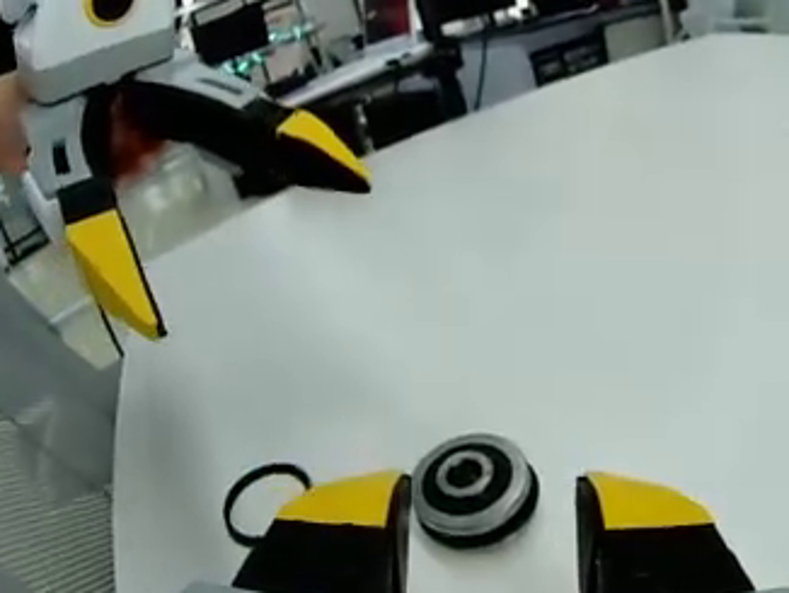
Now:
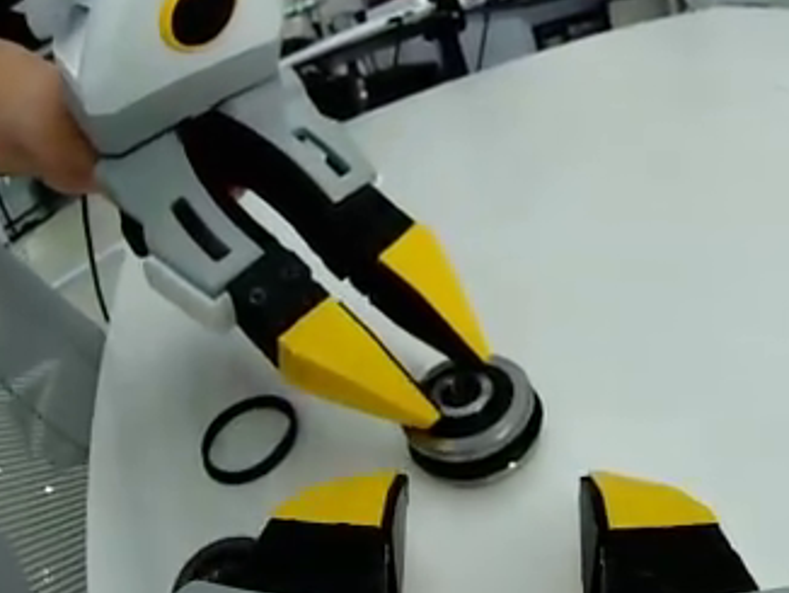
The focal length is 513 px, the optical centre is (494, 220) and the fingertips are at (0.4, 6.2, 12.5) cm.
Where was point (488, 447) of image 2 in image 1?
[488, 523]
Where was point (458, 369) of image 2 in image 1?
[462, 450]
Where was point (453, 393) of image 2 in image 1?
[457, 474]
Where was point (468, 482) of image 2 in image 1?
[470, 550]
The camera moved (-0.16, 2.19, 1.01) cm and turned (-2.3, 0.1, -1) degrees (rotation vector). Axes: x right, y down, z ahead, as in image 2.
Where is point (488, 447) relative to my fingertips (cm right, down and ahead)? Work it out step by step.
Match in image 1: (488, 523)
Lens distortion: too large to triangulate
Depth ≈ 13.2 cm
Right of the camera ≈ -0.2 cm
Down from the camera ≈ 6.3 cm
From the fingertips = (right, down, depth) - fingertips = (-0.2, 6.3, 13.2) - (0.4, 6.2, 12.5) = (-0.6, 0.1, 0.7) cm
Between the fingers? maybe
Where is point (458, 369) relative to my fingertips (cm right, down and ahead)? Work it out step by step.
Match in image 1: (462, 450)
Lens distortion: too large to triangulate
Depth ≈ 15.8 cm
Right of the camera = (x - centre x) × depth / focal length = (458 - 494) × 15.8 / 513 = -1.1 cm
Down from the camera = (y - centre y) × depth / focal length = (369 - 220) × 15.8 / 513 = 4.6 cm
From the fingertips = (right, down, depth) - fingertips = (-1.1, 4.6, 15.8) - (0.4, 6.2, 12.5) = (-1.5, -1.6, 3.3) cm
Between the fingers? no
